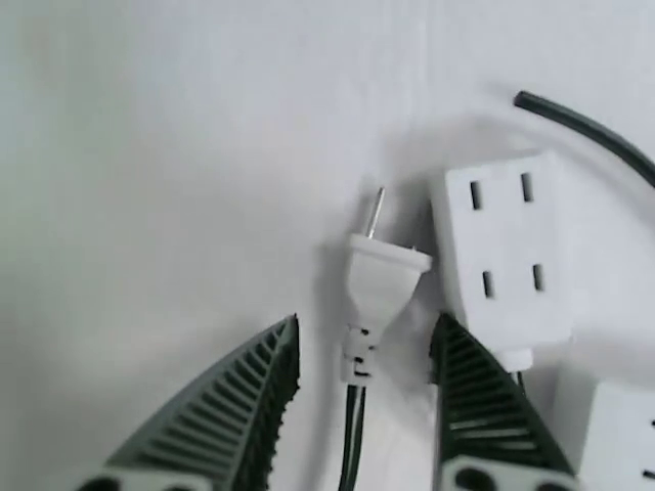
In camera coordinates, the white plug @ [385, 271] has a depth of 0.129 m.
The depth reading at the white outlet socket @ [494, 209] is 0.119 m.
